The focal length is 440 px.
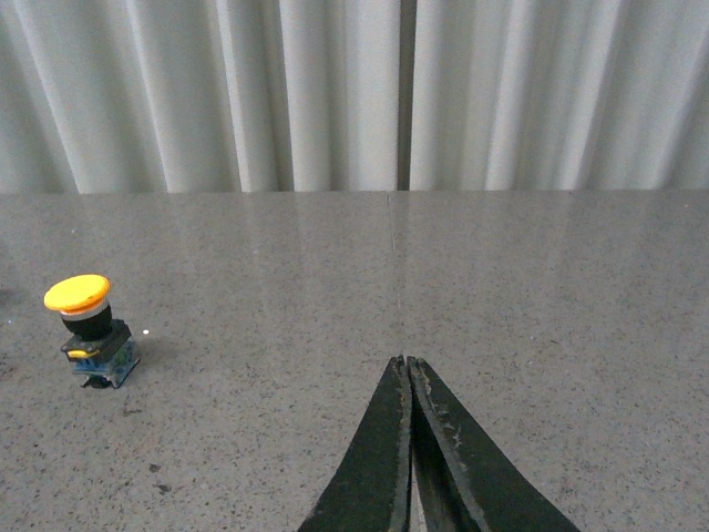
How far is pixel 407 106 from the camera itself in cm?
63.4

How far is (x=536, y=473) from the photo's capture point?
0.832 ft

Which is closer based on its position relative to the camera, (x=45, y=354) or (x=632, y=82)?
(x=45, y=354)

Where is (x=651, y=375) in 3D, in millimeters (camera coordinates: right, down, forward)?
(218, 76, 321)

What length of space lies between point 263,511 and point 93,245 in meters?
0.412

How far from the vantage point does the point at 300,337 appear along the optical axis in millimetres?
363

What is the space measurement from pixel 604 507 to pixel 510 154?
516 mm

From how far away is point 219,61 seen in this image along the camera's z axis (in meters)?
0.614

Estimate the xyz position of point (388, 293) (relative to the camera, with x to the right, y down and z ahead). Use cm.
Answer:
(3.1, 2.1, 41.8)

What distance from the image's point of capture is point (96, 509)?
0.780 ft

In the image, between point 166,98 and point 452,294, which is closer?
point 452,294

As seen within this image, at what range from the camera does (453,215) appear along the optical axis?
1.900 ft

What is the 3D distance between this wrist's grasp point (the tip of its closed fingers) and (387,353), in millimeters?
249

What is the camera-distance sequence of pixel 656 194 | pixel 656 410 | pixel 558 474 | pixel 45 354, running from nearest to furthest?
pixel 558 474 → pixel 656 410 → pixel 45 354 → pixel 656 194

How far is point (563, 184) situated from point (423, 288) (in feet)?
1.276

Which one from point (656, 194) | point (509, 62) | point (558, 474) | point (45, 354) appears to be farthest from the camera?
point (656, 194)

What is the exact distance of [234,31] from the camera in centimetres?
57.1

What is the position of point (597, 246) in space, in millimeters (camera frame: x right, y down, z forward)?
(276, -28, 499)

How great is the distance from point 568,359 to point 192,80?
59.3cm

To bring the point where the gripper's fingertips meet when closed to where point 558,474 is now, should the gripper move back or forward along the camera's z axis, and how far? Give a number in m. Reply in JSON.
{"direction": "forward", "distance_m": 0.152}

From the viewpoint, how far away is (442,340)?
1.170 ft

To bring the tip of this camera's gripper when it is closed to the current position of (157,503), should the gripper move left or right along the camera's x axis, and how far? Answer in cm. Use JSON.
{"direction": "left", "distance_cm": 11.6}

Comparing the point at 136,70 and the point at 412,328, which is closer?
the point at 412,328

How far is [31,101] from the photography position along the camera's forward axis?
633 mm

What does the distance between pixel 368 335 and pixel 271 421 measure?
0.111 metres

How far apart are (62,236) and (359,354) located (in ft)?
1.390

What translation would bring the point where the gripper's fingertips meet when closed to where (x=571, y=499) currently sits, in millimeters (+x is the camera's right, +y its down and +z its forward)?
(111, 103, 139)
